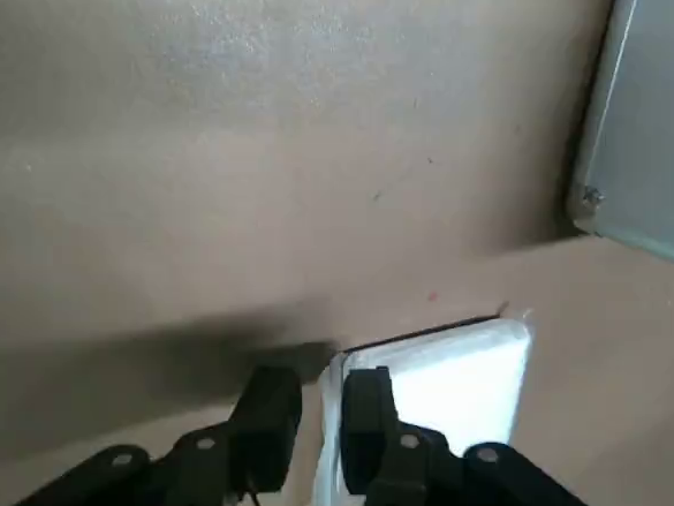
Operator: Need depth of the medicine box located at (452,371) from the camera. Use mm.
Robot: The z-distance from the camera to the medicine box located at (452,371) is 198 millimetres.
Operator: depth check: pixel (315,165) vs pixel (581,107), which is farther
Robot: In this photo, of pixel (315,165) and pixel (581,107), the more distant one is pixel (581,107).
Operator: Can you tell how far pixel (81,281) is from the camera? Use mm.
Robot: By my estimate, pixel (81,281) is 132 millimetres from the camera.
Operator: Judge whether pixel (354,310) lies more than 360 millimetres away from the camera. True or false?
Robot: false
